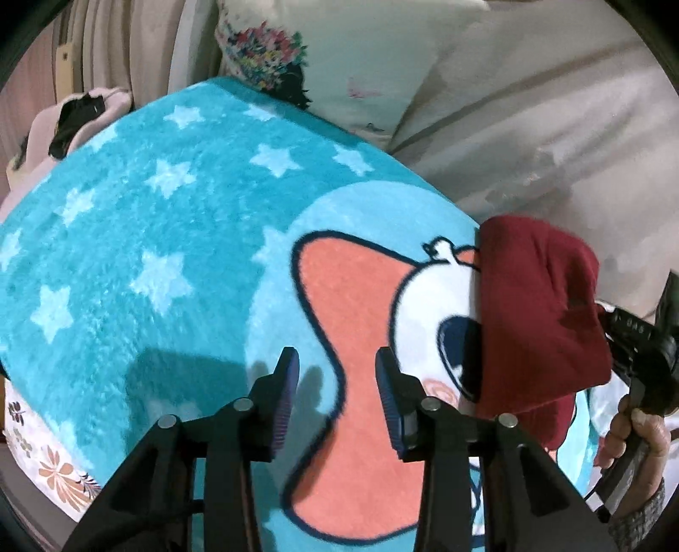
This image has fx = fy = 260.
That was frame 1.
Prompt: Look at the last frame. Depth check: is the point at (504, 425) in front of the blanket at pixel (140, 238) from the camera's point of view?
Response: yes

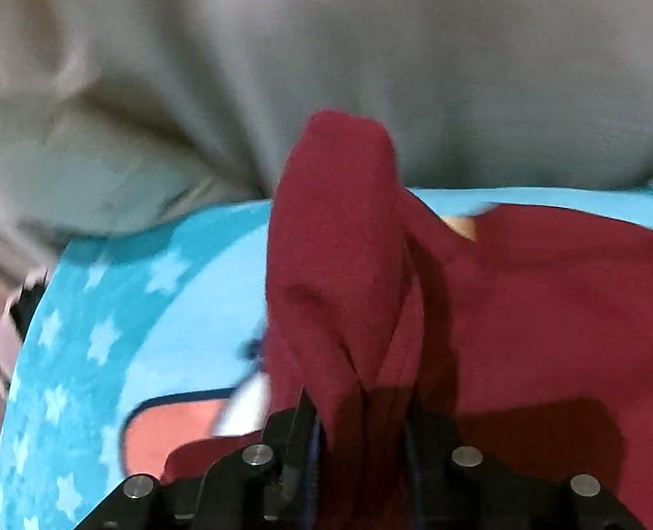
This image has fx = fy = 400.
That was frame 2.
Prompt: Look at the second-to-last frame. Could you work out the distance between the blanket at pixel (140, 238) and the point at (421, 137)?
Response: roughly 40.7 cm

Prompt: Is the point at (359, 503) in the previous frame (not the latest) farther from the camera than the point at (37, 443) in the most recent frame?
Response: no

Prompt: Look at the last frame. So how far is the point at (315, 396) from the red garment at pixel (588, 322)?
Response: roughly 14.4 cm

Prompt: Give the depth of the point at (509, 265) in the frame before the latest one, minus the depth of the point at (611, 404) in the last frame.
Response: 14.1 cm

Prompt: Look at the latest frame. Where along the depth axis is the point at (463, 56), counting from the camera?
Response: roughly 21.9 cm

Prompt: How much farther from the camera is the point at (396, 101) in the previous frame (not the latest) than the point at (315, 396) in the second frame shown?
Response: 17.5 cm

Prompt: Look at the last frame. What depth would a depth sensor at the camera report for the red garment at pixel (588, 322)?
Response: roughly 15.9 cm

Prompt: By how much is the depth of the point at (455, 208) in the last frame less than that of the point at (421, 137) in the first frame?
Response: 9.1 cm

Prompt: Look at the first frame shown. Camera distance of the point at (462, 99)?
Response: roughly 26.3 cm

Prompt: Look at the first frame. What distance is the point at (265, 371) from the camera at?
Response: roughly 17.2 cm

